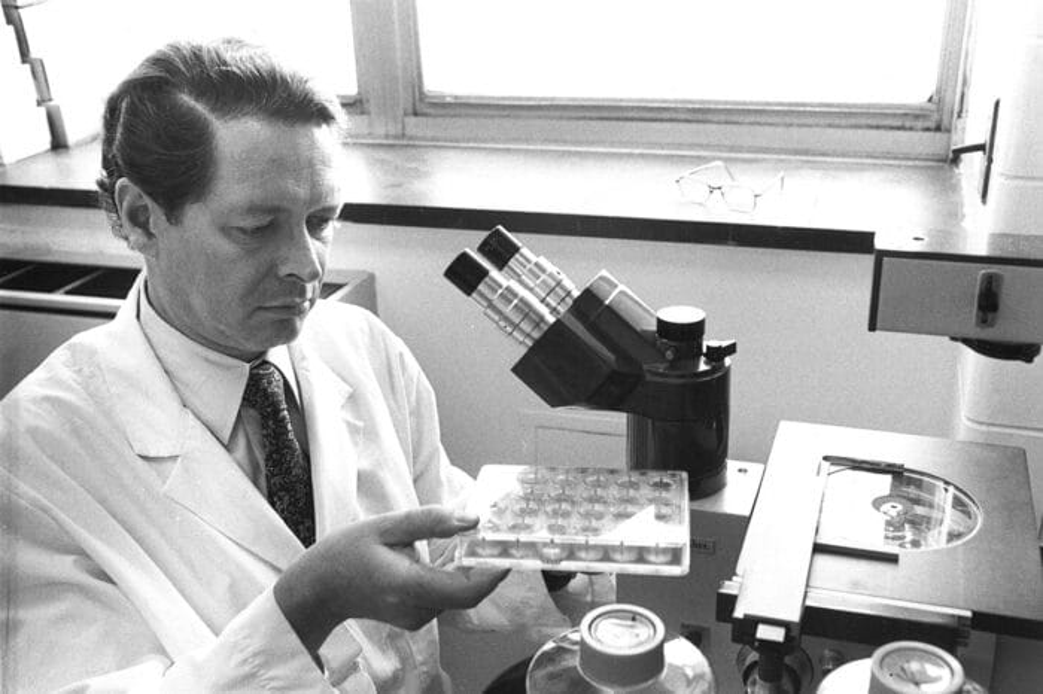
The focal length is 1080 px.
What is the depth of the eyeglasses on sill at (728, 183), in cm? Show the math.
Edges: (675, 176), (780, 195)
Actual span ≈ 22.3 cm
Span in the image = √((780 - 675)² + (195 - 176)²) = 107 px
Depth = focal length · actual span / span in the image = 1080 · 22.3 / 107 = 225.1 cm
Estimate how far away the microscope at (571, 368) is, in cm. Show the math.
Edges: (445, 268), (726, 481)
Actual span ≈ 33.7 cm
Span in the image = √((726 - 445)² + (481 - 268)²) = 353 px
Depth = focal length · actual span / span in the image = 1080 · 33.7 / 353 = 103.1 cm
